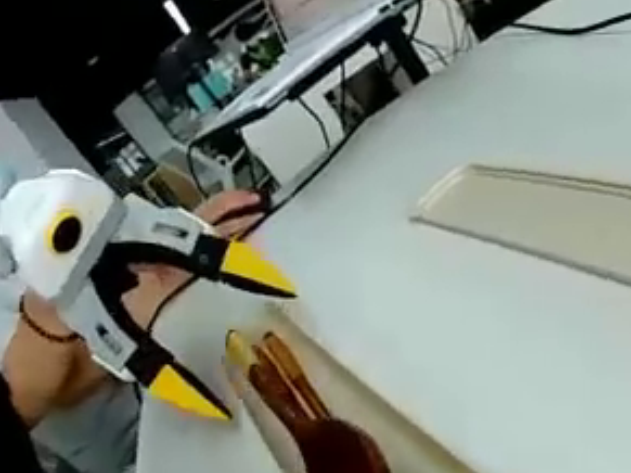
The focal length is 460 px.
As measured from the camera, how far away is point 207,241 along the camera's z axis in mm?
274

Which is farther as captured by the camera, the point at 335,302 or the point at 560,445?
the point at 335,302

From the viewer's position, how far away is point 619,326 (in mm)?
137

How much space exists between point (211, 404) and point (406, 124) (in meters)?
0.356

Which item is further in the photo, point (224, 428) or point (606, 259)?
point (224, 428)

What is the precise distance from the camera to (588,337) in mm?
143

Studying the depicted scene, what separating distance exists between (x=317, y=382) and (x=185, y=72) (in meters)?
4.229

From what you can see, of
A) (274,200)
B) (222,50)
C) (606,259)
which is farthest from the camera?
(222,50)

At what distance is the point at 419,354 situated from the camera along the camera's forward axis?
7.78 inches

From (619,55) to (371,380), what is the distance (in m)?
0.339

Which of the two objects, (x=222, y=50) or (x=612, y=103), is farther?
(x=222, y=50)

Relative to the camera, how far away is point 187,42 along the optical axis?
391.8 centimetres

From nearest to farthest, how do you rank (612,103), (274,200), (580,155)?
1. (580,155)
2. (612,103)
3. (274,200)

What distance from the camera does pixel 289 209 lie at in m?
0.497

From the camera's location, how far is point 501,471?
126 millimetres

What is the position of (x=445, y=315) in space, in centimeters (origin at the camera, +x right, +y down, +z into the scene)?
(6.1, 3.7, 20.6)

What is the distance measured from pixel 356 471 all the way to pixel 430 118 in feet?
1.282

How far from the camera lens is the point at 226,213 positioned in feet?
1.679

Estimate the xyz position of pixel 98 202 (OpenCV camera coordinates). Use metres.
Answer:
(-0.130, -0.023, 0.252)

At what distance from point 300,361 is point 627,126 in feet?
0.801

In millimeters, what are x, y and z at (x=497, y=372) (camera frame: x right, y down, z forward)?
(70, 52, 160)

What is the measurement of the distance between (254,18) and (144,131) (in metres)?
1.609

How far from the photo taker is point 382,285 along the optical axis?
0.863 ft
